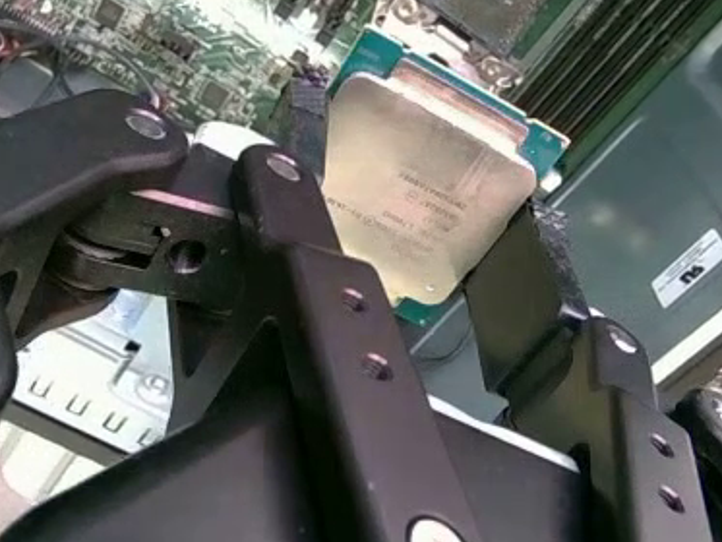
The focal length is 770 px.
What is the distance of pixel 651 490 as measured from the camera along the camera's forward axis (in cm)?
8.4

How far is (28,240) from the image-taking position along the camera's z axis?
8.1 centimetres

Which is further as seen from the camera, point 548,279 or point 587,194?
point 587,194

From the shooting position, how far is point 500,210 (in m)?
0.15

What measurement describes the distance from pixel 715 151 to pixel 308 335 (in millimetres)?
262

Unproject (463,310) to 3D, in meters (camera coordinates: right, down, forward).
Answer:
(0.053, 0.020, 0.403)

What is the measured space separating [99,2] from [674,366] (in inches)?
10.89

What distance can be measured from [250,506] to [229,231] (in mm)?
47

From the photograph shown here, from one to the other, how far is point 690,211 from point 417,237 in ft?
0.56

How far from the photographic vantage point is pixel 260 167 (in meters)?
0.10

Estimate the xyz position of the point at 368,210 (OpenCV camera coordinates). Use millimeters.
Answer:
(2, -12, 153)

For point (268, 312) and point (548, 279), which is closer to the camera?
point (268, 312)

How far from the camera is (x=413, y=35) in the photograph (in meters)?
0.33

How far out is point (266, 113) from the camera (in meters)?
0.36

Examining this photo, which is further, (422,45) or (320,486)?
(422,45)

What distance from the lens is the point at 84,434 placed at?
1.228ft

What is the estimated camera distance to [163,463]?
6.4cm
